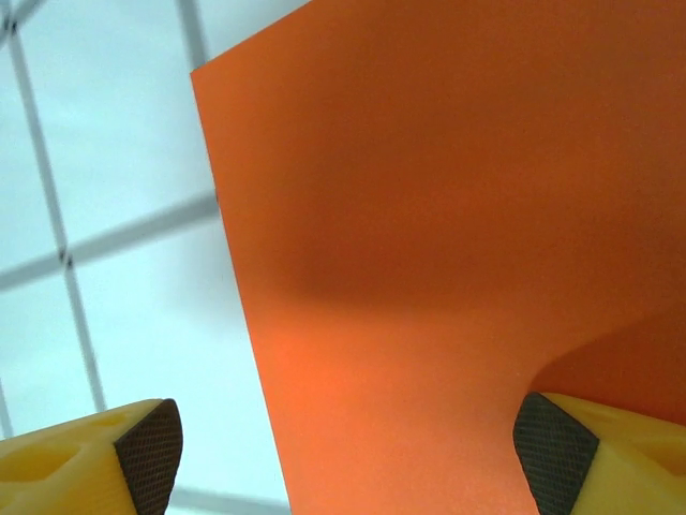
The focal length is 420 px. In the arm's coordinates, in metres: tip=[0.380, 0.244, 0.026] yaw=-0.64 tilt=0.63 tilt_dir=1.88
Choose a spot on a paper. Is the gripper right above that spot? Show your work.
Paper: pixel (451, 216)
Going straight down, the gripper lands at: (380, 394)
Error right in the picture ≈ 0.018 m
Error up in the picture ≈ 0.045 m
Picture right, in the arm's axes = (cos(yaw), sin(yaw)) = (cos(-0.64), sin(-0.64)) = (0.802, -0.597)
Picture up, in the arm's axes = (-sin(yaw), cos(yaw)) = (0.597, 0.802)
Move = error right × picture right + error up × picture up = 0.018 × (0.802, -0.597) + 0.045 × (0.597, 0.802) = (0.041, 0.025) m
Target = tip + move = (0.380, 0.244) + (0.041, 0.025) = (0.421, 0.269) m
Length of the move = √(0.041² + 0.025²) = 0.048 m
Lined up (within 0.02 m)? 0.048 ≥ 0.02, so no
